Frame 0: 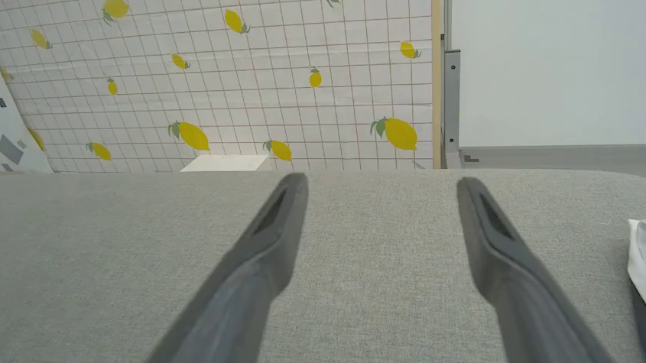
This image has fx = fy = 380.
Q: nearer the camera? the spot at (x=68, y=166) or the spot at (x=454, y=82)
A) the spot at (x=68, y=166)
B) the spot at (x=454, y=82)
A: B
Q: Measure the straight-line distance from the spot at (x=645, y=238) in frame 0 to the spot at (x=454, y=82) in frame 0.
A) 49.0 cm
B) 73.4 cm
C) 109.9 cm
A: B
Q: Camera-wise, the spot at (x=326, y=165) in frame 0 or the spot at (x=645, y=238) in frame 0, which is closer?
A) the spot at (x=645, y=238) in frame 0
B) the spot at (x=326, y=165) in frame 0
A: A
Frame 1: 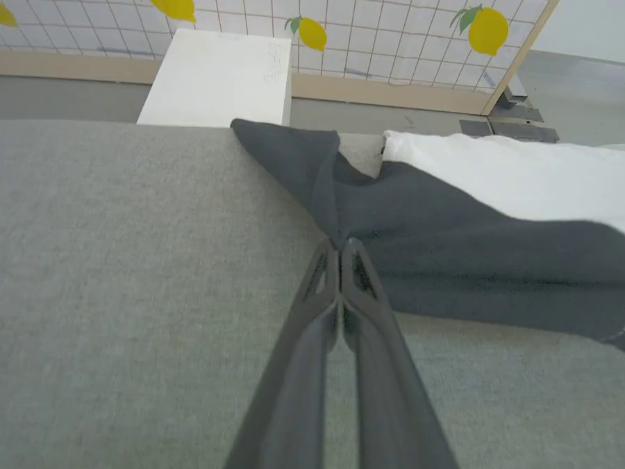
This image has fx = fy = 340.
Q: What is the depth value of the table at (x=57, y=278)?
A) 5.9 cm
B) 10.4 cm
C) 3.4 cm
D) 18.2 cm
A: D
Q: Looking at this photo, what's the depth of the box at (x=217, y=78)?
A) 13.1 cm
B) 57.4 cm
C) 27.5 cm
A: B
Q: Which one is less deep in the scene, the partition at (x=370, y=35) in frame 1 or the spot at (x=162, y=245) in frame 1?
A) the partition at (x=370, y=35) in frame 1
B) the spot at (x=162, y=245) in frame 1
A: B
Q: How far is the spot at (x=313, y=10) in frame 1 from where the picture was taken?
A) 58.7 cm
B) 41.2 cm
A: A
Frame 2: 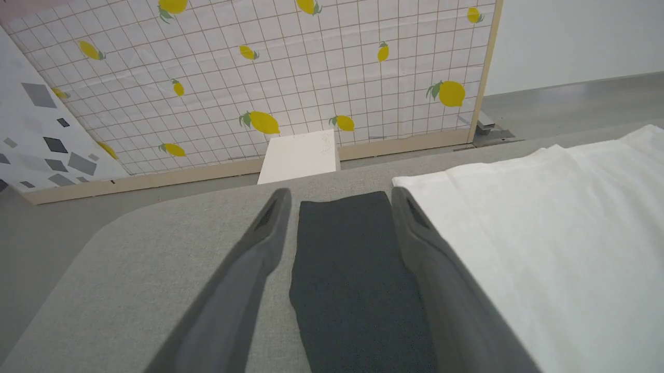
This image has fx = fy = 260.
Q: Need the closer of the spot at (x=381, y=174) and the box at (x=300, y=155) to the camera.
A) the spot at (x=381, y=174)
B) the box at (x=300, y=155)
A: A
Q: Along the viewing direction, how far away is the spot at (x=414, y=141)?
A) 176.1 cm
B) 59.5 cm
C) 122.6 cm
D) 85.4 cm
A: D
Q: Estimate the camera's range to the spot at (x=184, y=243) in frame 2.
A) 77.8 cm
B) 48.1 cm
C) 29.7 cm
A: C
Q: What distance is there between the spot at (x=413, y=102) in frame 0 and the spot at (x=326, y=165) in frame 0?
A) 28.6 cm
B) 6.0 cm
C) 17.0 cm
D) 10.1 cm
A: A
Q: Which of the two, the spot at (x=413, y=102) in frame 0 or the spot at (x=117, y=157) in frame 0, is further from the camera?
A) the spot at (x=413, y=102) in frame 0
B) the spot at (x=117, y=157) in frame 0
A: B
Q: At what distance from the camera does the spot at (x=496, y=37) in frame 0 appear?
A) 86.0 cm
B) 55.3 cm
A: A
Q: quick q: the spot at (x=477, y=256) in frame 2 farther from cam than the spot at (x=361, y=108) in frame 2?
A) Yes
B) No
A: B
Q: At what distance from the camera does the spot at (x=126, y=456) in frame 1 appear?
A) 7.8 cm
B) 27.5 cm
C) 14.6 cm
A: C
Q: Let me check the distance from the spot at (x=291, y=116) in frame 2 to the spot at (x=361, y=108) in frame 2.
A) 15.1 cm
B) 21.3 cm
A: B
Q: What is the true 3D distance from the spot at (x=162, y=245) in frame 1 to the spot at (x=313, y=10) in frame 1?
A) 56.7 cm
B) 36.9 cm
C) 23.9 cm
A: A
